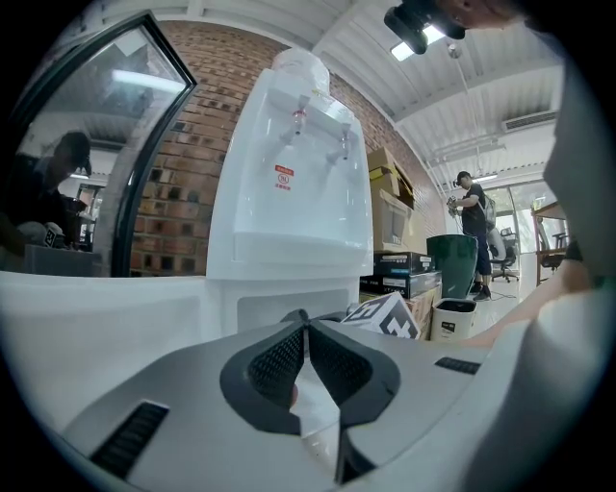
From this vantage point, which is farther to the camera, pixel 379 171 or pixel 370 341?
pixel 379 171

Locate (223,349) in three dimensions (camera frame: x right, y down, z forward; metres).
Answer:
(-0.044, 0.054, 0.058)

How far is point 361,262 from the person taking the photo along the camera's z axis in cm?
25.1

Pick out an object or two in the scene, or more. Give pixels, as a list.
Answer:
- person [474, 231]

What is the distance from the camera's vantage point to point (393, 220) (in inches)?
18.35

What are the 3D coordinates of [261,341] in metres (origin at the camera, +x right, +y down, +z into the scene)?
(-0.026, 0.054, 0.069)

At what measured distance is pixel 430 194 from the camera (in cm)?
242.0

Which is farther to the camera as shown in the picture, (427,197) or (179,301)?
(427,197)

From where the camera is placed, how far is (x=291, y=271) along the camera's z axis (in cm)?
18.0

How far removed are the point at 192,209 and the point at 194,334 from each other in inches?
17.08

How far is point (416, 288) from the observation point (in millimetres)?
410

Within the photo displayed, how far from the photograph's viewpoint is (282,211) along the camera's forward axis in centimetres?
20.8

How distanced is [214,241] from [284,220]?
3.99 inches

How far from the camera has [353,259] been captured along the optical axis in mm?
235

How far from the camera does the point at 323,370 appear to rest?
0.079m

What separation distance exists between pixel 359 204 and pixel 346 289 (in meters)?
0.176

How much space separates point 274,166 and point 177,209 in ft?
1.318

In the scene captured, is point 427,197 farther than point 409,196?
Yes
